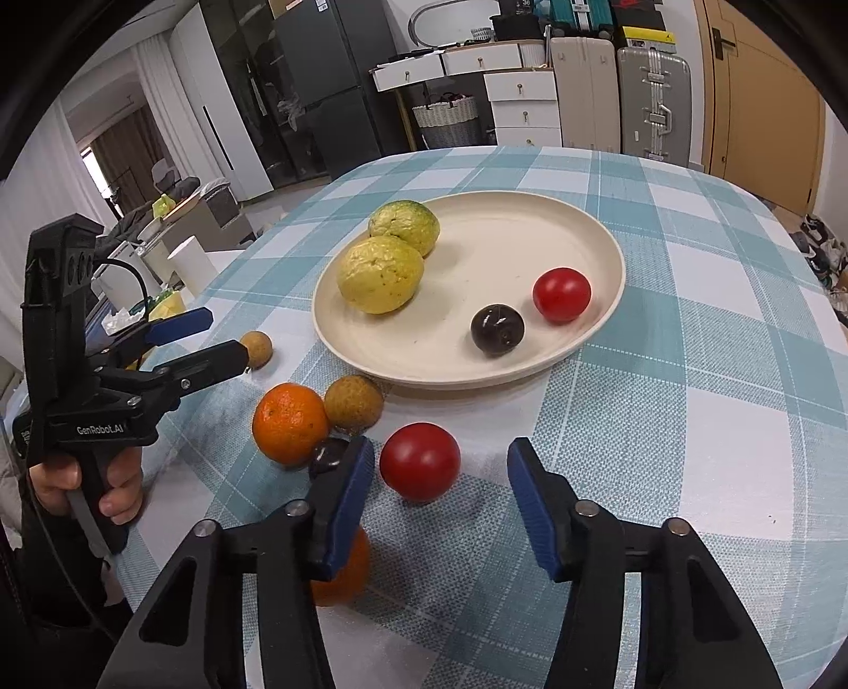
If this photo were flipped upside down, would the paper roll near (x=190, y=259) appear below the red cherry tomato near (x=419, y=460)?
yes
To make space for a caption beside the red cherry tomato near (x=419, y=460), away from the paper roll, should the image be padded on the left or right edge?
right
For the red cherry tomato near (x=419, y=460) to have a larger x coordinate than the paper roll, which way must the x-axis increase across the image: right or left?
right
